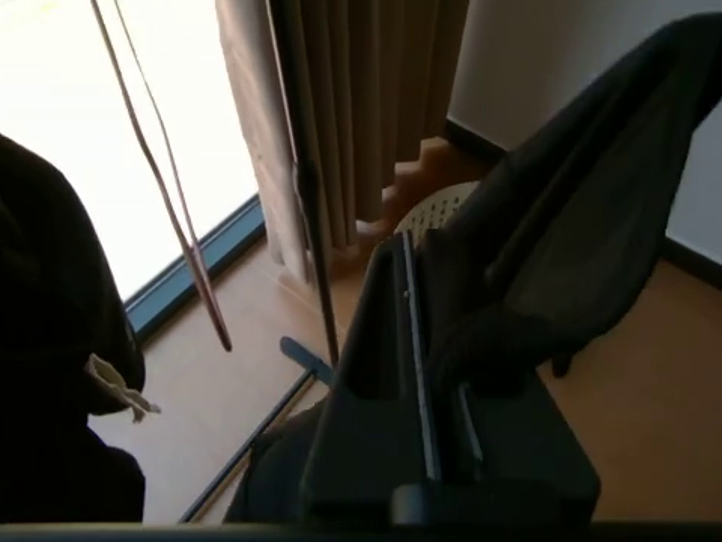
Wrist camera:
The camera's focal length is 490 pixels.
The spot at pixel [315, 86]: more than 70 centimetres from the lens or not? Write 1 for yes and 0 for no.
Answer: 1
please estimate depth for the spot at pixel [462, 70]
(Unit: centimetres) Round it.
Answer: 159 centimetres
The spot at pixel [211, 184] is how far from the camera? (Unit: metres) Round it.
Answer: 1.40 metres
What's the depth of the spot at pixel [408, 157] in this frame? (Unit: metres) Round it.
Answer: 1.64 metres
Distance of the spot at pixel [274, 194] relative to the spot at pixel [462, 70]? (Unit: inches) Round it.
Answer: 33 inches
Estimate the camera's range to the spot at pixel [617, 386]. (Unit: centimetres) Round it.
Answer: 132 centimetres
